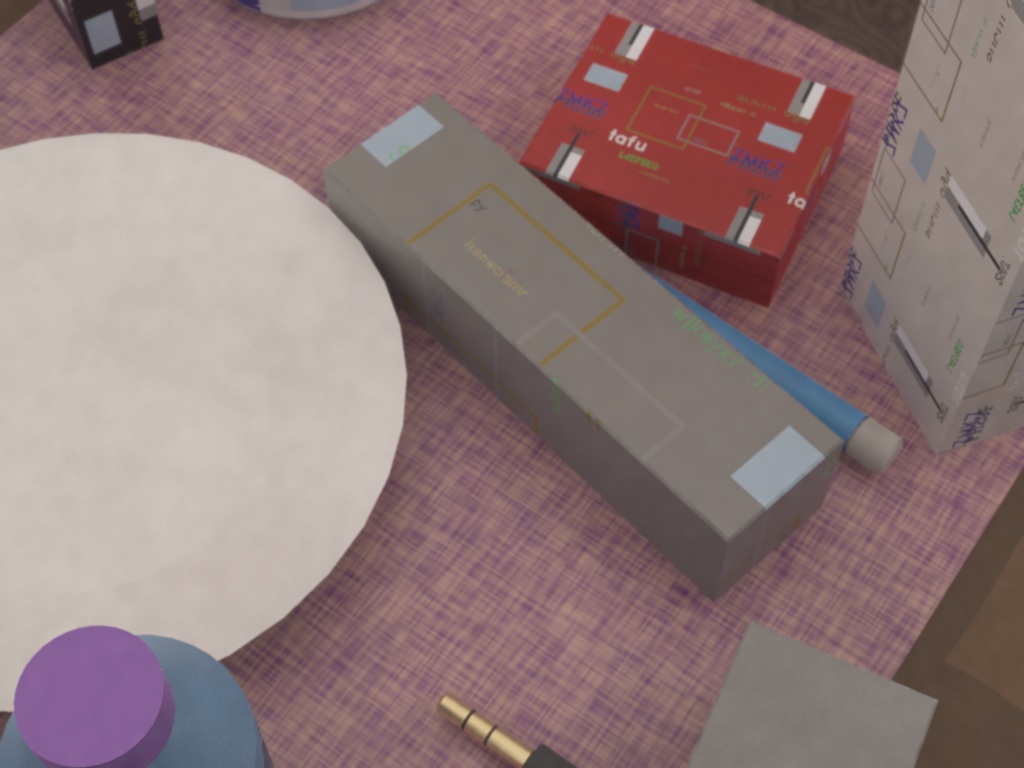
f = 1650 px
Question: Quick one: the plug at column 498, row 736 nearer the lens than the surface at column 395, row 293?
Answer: yes

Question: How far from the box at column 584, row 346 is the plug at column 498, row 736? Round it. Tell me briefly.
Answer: About 11 cm.

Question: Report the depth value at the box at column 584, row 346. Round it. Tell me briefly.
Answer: Looks like 47 cm.

